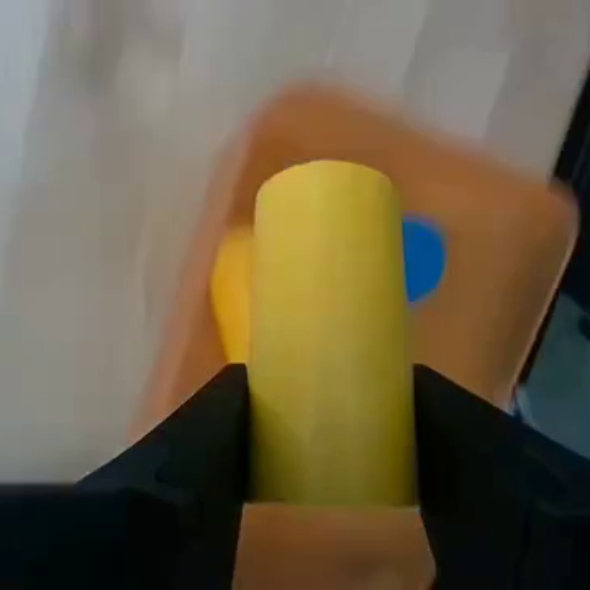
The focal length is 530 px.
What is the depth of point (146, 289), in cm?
21.6
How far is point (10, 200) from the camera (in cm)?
19.2
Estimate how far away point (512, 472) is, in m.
0.064
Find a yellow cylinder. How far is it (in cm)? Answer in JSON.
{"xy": [331, 387], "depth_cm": 8.4}
